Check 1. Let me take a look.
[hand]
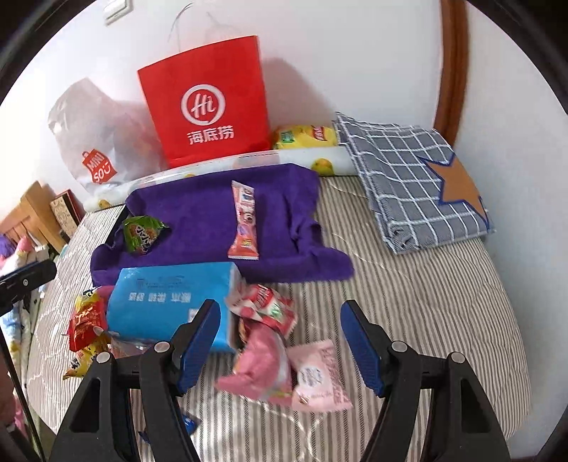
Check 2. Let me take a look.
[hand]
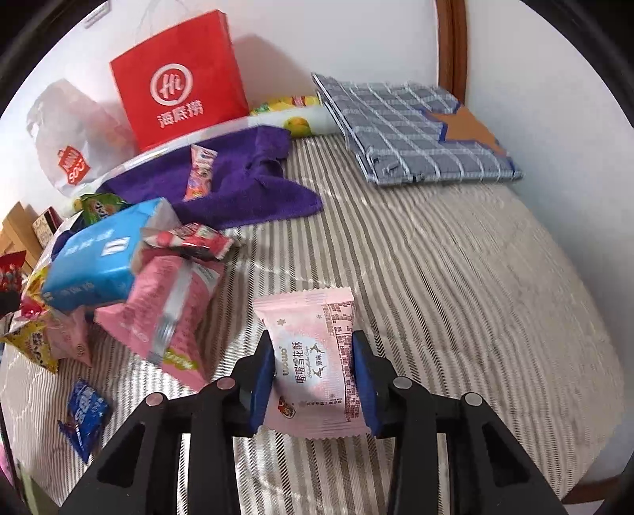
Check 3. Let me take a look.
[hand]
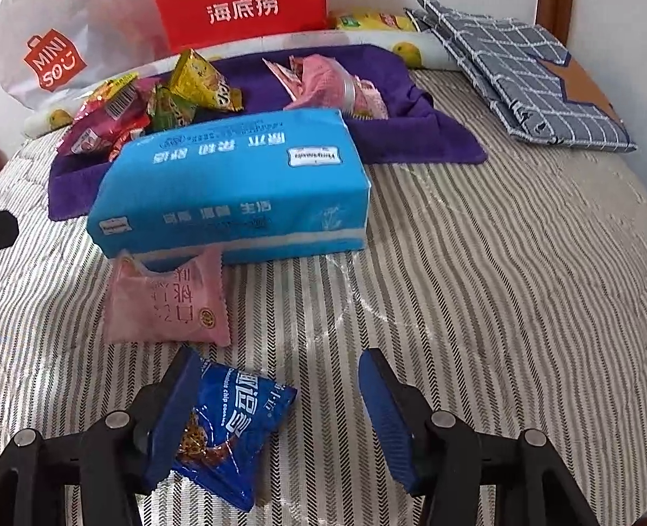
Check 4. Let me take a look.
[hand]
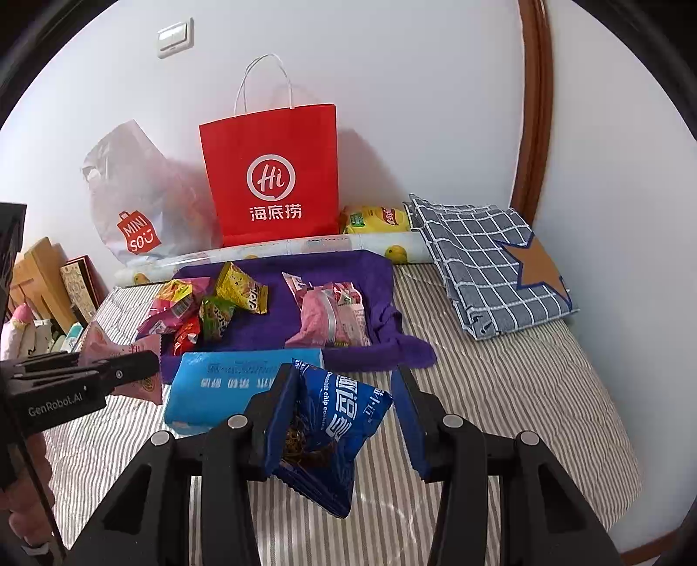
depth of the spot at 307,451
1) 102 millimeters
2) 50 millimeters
1)
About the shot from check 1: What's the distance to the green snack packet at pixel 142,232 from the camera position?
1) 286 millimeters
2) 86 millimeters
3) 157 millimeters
1)
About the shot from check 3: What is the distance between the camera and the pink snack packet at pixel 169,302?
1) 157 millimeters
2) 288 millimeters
1)
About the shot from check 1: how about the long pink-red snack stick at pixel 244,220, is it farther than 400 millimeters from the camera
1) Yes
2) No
2)
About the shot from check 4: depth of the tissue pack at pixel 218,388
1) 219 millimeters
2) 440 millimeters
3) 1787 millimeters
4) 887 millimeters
1)
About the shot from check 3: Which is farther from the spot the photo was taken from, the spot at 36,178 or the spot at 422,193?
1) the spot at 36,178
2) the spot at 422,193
1)
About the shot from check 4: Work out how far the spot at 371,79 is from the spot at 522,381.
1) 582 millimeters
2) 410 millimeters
1)
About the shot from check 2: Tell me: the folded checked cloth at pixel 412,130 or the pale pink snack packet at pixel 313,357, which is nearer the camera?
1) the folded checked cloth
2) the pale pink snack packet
2)
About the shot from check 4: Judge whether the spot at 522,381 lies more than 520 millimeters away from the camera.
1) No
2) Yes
1)
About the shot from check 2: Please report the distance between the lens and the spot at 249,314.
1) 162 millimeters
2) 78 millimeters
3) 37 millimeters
1)
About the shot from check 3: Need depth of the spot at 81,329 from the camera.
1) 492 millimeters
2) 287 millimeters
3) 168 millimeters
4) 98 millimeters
3)
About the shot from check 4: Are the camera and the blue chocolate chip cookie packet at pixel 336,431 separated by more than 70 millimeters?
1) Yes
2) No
1)
